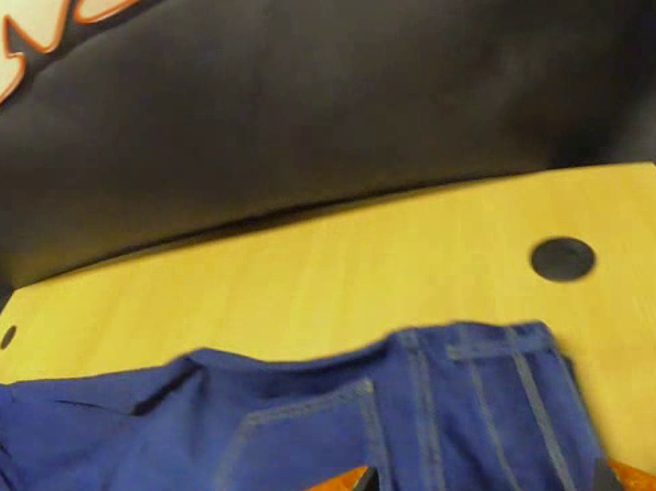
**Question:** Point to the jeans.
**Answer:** <430, 432>

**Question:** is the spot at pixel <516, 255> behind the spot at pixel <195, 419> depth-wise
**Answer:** Yes.

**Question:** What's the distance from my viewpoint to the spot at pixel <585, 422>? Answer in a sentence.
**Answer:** It's roughly 166 millimetres from the lens.

